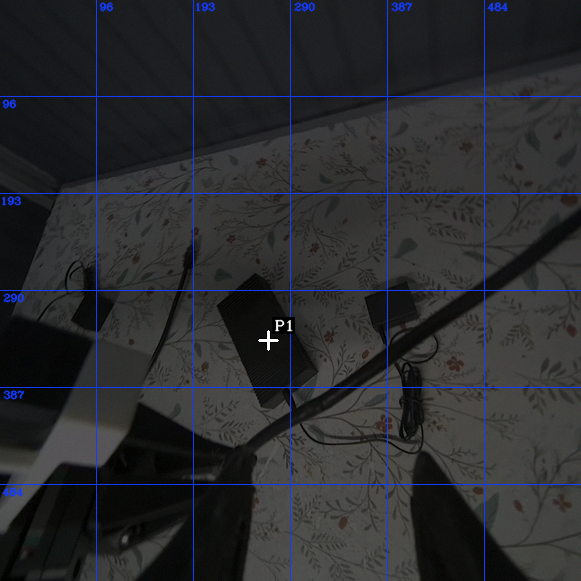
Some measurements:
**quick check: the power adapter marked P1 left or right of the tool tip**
left

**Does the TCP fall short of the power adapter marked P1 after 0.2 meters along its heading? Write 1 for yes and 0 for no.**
1

